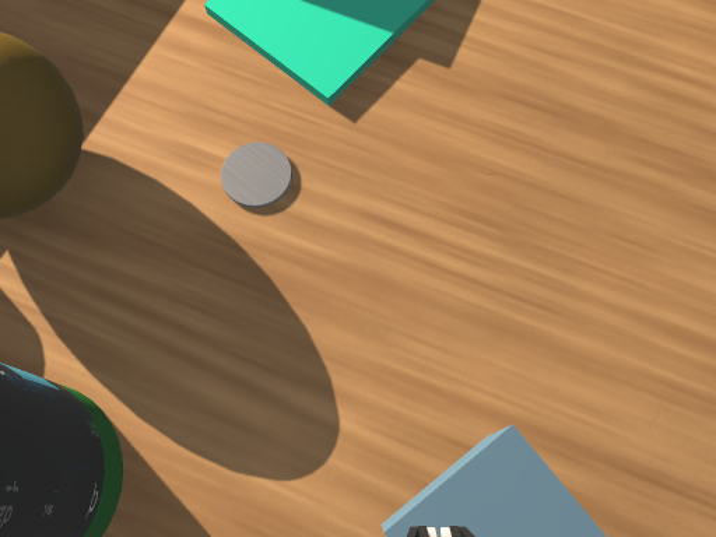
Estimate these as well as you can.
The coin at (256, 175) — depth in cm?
22.5 centimeters.
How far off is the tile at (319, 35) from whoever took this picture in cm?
23.8 centimeters.
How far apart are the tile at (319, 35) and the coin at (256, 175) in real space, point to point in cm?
5.7 centimeters.
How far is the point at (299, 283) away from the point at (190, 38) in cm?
10.3 centimeters.
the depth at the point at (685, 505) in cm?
19.2 centimeters.
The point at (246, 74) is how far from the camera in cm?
24.0 centimeters.
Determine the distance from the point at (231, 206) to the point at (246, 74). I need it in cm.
5.1 centimeters.
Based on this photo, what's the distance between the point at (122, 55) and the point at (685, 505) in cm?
23.7 centimeters.
